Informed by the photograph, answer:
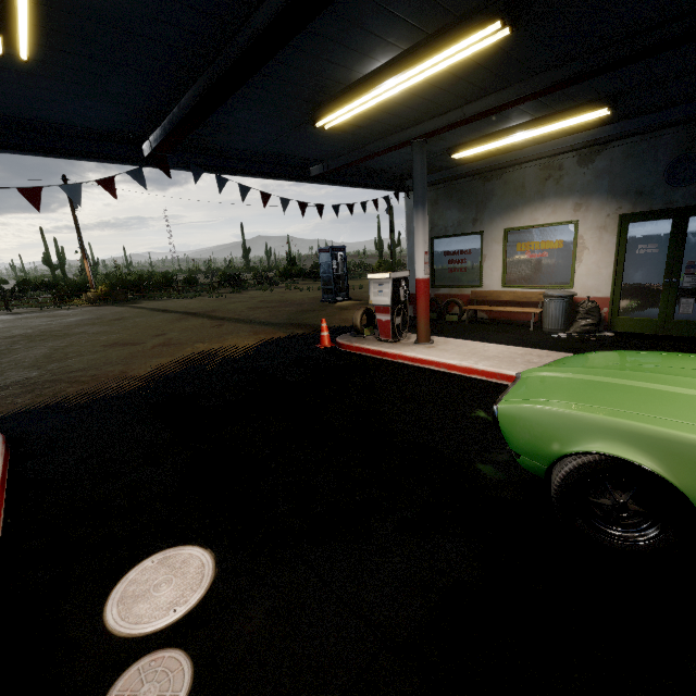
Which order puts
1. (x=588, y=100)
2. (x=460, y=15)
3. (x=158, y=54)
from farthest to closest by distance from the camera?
(x=588, y=100), (x=158, y=54), (x=460, y=15)

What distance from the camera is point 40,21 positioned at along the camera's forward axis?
3076 mm

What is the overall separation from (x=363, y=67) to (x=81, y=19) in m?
2.85

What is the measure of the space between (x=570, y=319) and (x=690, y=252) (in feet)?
7.69

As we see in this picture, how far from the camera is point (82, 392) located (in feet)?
21.9

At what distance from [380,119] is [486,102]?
65.9 inches

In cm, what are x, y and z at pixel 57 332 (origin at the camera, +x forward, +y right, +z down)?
(1299, -1086, -59)

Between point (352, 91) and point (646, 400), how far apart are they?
487 cm

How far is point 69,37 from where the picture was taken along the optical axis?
10.9ft

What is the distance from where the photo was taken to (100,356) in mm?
9320

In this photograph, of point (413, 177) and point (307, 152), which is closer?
point (413, 177)

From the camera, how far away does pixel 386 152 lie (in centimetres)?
711

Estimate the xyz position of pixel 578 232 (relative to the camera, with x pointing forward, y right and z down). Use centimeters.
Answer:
(804, 531, -268)

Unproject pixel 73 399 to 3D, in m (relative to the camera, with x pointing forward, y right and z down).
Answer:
(6.33, -5.00, 0.94)

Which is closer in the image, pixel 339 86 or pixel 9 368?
pixel 339 86

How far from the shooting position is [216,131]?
19.1 feet

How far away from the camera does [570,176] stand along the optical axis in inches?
312

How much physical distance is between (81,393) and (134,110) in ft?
16.4

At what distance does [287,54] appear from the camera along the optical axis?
386cm

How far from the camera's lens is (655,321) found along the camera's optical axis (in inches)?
293

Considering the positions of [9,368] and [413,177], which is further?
[9,368]

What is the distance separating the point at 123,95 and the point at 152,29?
1.54 meters

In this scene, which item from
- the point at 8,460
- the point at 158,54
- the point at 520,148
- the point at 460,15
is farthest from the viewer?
the point at 520,148
